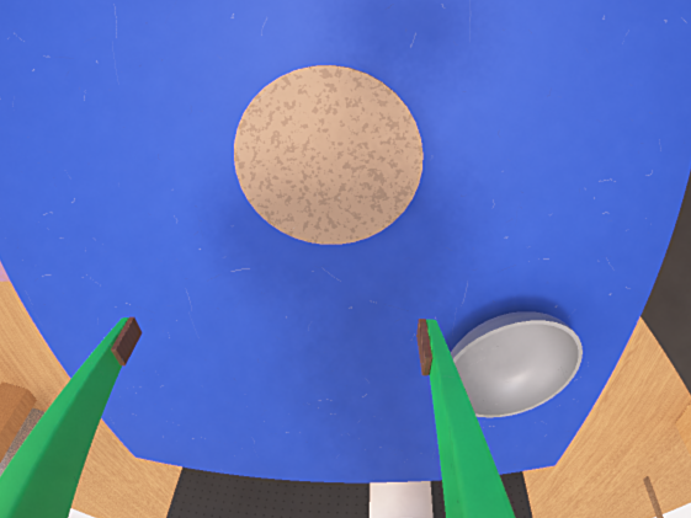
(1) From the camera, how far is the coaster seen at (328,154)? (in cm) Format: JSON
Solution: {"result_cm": 18.6}
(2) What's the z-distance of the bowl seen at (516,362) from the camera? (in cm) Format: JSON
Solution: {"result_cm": 25.8}
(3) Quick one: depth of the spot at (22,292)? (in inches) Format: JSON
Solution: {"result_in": 10.5}
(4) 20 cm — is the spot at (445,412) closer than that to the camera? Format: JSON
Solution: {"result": true}
